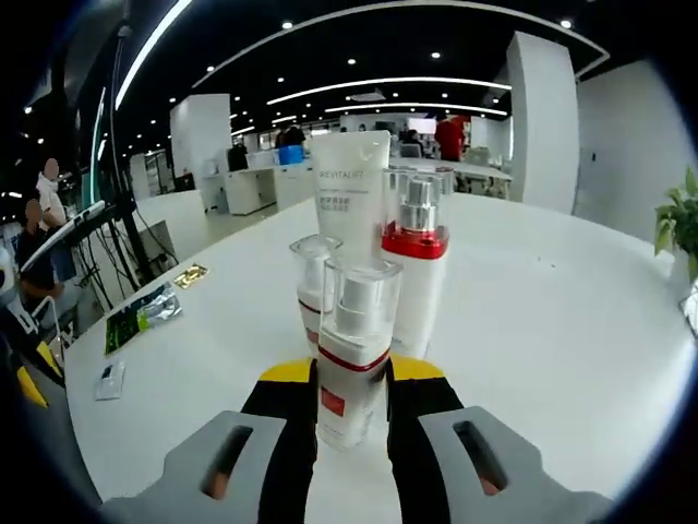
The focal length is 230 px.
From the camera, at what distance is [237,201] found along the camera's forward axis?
326.9 centimetres

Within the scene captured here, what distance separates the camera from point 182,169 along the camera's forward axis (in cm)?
336.6

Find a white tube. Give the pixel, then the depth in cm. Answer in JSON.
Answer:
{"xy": [349, 180], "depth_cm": 13.5}

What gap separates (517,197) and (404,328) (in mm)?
2723

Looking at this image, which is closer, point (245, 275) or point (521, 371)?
point (521, 371)

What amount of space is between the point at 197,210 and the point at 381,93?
5.315 metres

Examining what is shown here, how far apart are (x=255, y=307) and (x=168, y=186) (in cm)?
564.0

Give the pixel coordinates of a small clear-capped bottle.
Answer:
[311, 287]

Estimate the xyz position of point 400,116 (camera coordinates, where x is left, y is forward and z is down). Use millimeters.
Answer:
(-1251, 4914, -3531)

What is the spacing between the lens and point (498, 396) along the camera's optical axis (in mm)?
139

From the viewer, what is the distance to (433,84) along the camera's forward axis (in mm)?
4093

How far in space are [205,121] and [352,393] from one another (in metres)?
4.899

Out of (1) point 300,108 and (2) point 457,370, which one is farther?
(1) point 300,108

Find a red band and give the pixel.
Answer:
[354,367]

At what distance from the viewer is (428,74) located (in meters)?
3.411

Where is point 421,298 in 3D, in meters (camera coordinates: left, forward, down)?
(-0.040, 0.125, 0.023)

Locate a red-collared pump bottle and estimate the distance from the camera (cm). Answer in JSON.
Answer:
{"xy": [416, 268], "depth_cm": 12.2}

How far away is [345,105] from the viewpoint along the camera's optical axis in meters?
4.943

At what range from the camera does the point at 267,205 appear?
12.094 feet

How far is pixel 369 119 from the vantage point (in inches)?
197.57

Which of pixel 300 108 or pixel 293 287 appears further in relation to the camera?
pixel 300 108
